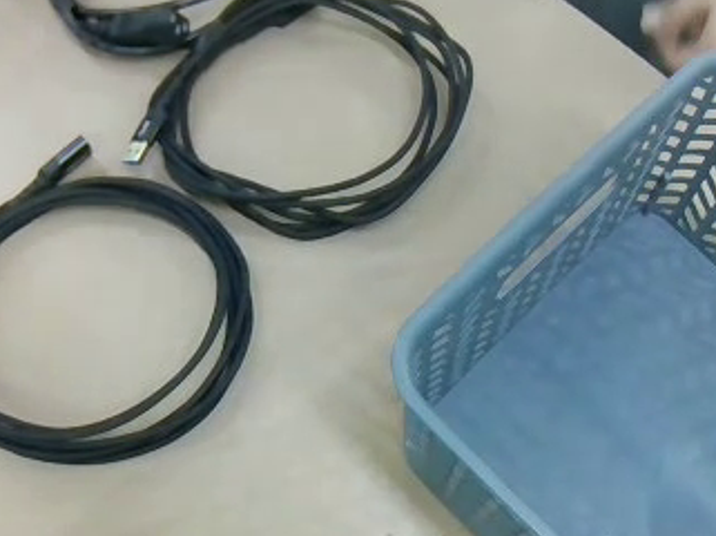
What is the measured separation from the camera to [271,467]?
0.377 meters

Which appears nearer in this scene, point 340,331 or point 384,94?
point 340,331

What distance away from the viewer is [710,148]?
37.5 cm

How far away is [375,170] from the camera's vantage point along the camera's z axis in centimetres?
42.7

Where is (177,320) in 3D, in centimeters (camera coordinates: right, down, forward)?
(-9.3, 2.6, 40.7)

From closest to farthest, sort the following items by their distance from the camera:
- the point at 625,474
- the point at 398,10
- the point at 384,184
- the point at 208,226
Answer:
1. the point at 625,474
2. the point at 208,226
3. the point at 384,184
4. the point at 398,10

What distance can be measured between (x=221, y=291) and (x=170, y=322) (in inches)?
1.25

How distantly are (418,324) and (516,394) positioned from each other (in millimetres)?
139

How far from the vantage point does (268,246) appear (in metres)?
0.426

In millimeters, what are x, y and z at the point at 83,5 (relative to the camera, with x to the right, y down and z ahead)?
(-179, -177, 497)

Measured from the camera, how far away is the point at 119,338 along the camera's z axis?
402 millimetres

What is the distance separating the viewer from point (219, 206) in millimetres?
435

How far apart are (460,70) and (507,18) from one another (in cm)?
7.2

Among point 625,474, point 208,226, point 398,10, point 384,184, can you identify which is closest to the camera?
point 625,474

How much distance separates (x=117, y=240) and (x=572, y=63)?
29.2cm

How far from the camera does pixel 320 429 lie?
38.6cm

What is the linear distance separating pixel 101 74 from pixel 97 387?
198mm

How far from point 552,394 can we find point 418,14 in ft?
0.771

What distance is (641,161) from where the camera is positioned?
36.1 cm

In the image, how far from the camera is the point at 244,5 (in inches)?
18.55

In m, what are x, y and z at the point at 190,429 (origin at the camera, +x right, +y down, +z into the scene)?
(-0.082, 0.078, 0.382)

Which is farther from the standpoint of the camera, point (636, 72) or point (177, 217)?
point (636, 72)
